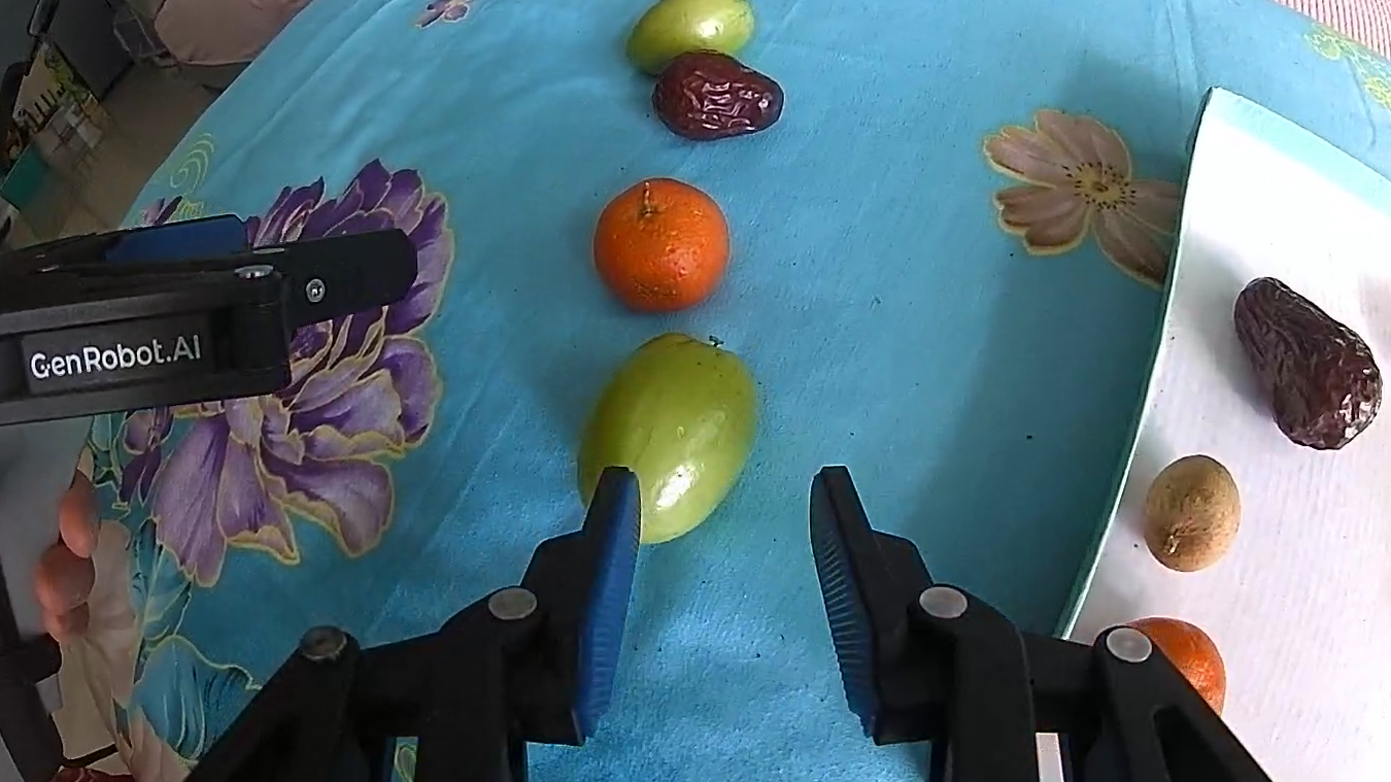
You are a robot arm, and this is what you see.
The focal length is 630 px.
If a robot misplaced the small tan round fruit @ (1193, 505) onto the brown wrinkled date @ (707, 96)'s location, which direction in the image fixes it, left or right? Answer: right
If you spun the picture half a turn, which of the brown wrinkled date or the small tan round fruit @ (1193, 505) would sit higher in the frame? Answer: the small tan round fruit
If the brown wrinkled date got shoved away from the small tan round fruit @ (1193, 505), would it move to the right from the camera's view? Answer: no
Laying a cloth over one half of the frame, right or left, which half leaves the part of the cloth @ (970, 68) covered? Answer: right
If the picture were flipped upside down, would the brown wrinkled date be above the small tan round fruit @ (1193, 505)? Answer: no
